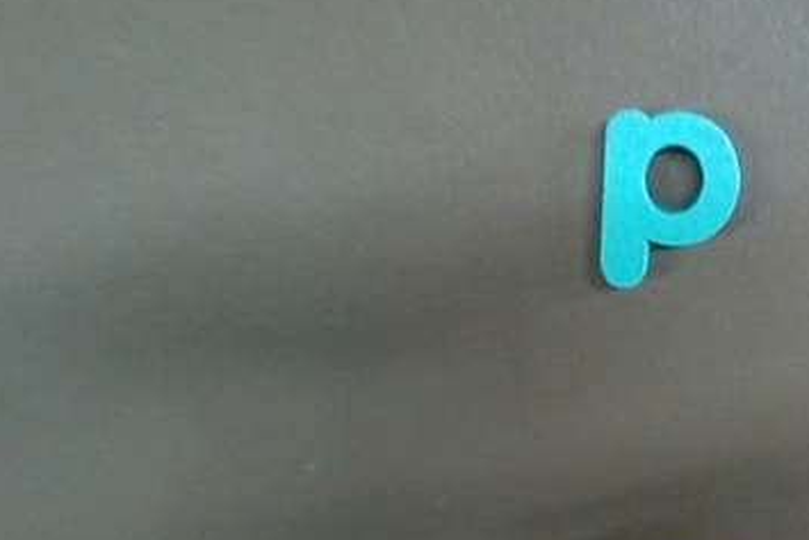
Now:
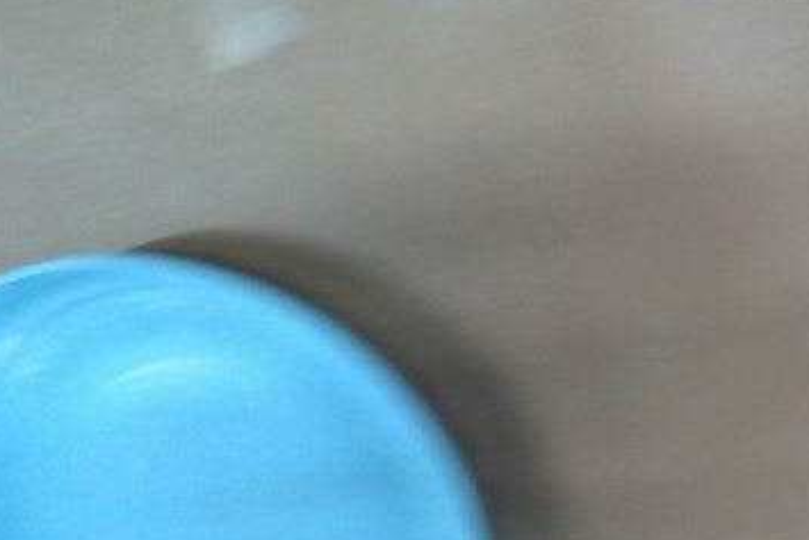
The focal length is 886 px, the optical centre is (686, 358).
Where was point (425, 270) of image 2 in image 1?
out of view
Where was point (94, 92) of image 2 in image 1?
out of view
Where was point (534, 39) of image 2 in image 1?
out of view
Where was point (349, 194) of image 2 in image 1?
out of view
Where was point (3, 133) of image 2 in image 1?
out of view
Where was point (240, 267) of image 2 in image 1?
out of view
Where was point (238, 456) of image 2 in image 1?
out of view
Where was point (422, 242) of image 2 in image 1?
out of view
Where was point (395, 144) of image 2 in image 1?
out of view
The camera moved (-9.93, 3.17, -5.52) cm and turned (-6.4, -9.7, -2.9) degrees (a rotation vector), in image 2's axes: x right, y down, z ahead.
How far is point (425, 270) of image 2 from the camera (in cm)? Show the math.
In image 1: out of view, so can't triangulate
Depth by eye: about 25.8 cm
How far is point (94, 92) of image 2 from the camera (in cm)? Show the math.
In image 1: out of view, so can't triangulate
Depth by eye: about 25.0 cm
